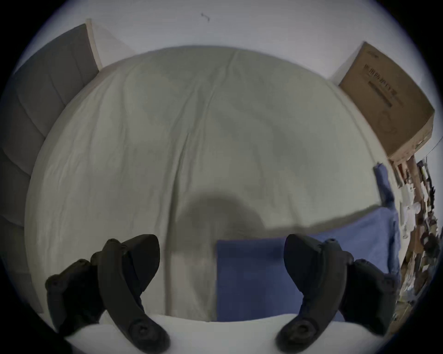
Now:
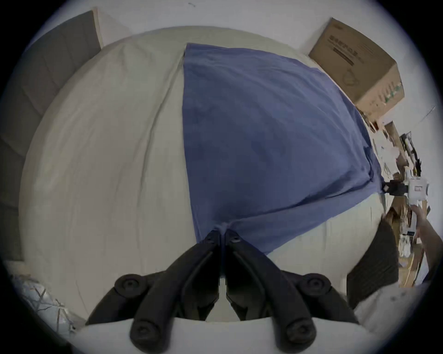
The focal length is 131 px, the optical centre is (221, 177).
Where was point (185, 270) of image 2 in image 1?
on the gripper
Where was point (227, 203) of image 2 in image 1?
out of view
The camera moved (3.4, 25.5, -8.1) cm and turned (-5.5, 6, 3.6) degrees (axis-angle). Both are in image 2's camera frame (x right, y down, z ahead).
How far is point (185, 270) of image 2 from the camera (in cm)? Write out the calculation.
Match in image 1: it moves with the camera, so can't triangulate
Depth by eye ≈ 5.6 cm
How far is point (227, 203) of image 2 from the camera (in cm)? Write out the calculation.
Match in image 1: out of view, so can't triangulate
Depth by eye ≈ 14.3 cm
